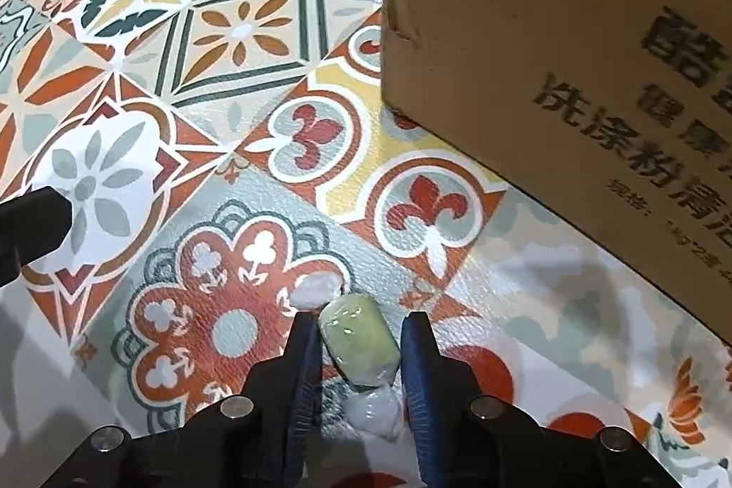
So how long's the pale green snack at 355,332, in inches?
About 1.1 inches.
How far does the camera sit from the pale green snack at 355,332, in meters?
The camera is 0.122 meters from the pale green snack at 355,332.
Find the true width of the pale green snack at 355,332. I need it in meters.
It measures about 0.018 meters.
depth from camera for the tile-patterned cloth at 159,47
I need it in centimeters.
Somewhere near 18.6 centimeters.
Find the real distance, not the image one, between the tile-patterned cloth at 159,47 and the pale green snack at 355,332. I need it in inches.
Somewhere around 6.4 inches.
